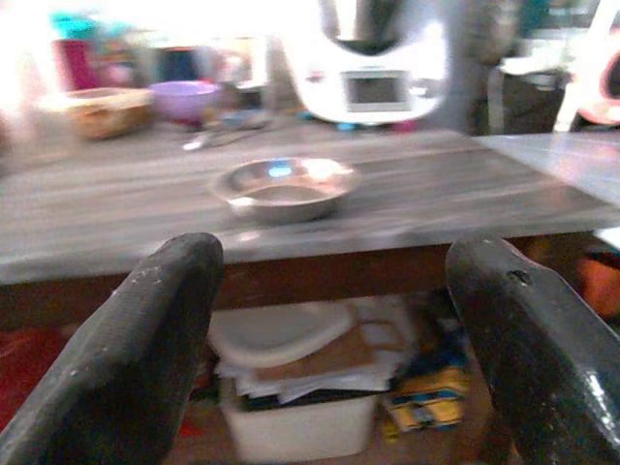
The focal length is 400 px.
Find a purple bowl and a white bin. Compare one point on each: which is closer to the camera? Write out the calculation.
Purple bowl: at (183, 98), depth ≈ 75.1 cm
White bin: at (299, 426), depth ≈ 84.4 cm
Depths: 75.1 < 84.4
Closer to the camera: purple bowl
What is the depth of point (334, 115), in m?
0.703
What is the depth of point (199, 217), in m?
0.393
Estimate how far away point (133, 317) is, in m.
0.063
